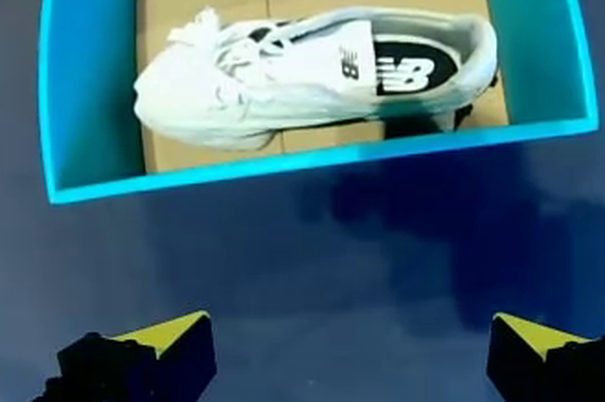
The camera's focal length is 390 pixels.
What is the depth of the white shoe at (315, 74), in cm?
26.5
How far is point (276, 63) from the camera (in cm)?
24.7
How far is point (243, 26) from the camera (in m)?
0.248
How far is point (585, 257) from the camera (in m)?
0.352
